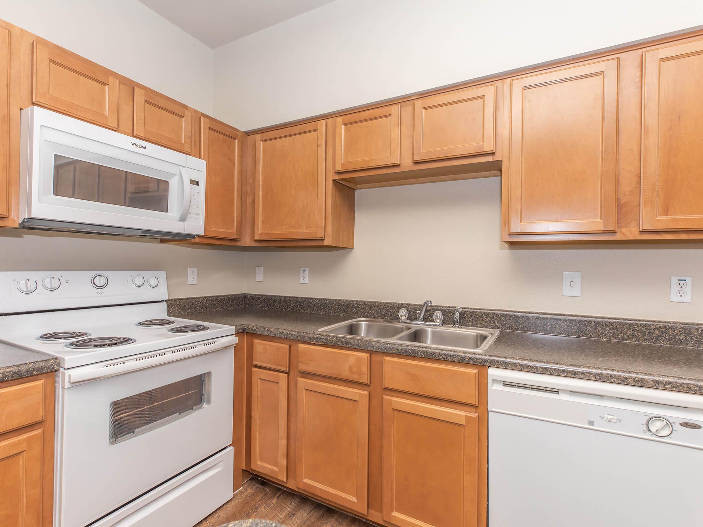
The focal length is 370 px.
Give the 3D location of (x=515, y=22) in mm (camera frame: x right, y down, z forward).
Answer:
(837, -1227, 1910)

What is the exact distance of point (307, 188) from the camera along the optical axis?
2.22 meters

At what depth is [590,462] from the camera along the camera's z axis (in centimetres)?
129

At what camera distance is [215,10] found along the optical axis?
2418 millimetres

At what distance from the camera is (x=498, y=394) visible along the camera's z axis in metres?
1.43

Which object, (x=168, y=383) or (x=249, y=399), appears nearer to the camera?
(x=168, y=383)

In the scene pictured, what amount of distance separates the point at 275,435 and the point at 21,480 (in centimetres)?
104

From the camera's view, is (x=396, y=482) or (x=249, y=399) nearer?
(x=396, y=482)

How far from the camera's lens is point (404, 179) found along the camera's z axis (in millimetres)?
2192

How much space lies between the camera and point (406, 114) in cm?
192

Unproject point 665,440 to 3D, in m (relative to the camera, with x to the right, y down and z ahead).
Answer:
(1.00, 0.56, 1.20)

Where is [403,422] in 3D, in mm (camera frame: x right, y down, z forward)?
(227, 691, 1622)

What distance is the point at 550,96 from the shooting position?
162 centimetres

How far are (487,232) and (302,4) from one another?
6.20 ft

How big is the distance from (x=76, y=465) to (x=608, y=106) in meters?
2.44

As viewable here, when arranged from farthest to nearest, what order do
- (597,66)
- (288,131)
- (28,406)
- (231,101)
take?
(231,101) → (288,131) → (597,66) → (28,406)

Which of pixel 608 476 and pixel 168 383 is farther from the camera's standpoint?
pixel 168 383

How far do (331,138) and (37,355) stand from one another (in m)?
1.67

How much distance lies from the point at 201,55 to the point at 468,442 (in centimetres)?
306

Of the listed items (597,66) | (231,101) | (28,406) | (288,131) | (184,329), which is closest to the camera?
(28,406)

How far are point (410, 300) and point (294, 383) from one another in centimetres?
83

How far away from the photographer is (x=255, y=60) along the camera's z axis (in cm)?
272

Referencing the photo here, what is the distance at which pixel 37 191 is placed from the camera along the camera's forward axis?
4.57ft
